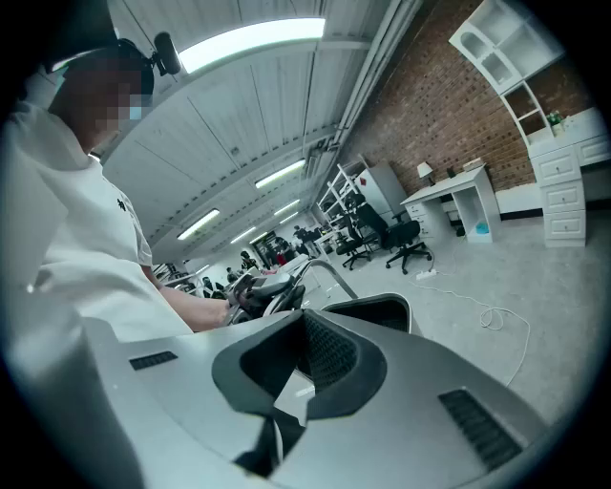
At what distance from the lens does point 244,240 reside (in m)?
4.578

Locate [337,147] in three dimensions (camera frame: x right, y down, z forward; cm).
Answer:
(75.9, -226.1, 304.7)

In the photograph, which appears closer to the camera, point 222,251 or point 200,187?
point 200,187

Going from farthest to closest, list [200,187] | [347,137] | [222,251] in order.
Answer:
[222,251] > [347,137] > [200,187]

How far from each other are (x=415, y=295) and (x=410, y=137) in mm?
2207

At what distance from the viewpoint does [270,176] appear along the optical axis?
2.755 m

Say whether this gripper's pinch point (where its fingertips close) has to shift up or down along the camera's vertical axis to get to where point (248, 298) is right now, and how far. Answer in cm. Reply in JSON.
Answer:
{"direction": "down", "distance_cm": 4.5}

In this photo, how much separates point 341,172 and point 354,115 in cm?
112.9

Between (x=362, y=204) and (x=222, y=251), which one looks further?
(x=222, y=251)

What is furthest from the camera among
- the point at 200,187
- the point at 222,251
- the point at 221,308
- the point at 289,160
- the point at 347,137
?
the point at 222,251

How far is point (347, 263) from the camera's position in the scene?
3.193 metres

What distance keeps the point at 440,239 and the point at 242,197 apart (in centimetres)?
425.4

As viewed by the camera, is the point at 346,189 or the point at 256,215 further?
the point at 256,215

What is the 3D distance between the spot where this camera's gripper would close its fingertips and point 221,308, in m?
0.243

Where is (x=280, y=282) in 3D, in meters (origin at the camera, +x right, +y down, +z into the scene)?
(-0.037, 0.058, 0.207)

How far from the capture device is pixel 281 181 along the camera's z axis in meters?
4.067

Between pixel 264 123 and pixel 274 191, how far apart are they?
2.582 metres

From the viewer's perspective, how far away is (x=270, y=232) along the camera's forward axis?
471.3 cm

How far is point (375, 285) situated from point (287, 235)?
3.640 m

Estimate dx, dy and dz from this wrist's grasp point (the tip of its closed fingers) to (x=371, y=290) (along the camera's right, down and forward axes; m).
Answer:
(0.883, 0.584, 1.661)

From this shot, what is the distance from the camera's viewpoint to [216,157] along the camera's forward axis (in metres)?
1.863

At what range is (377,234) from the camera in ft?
5.953

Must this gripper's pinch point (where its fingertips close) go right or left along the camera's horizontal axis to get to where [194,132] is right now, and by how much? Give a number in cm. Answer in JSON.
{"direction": "left", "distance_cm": 133.9}

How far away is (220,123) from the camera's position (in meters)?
1.360

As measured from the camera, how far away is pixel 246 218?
14.919ft

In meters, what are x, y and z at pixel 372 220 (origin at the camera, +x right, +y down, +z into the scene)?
(0.953, -0.320, 1.936)

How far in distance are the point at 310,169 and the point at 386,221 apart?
2.466m
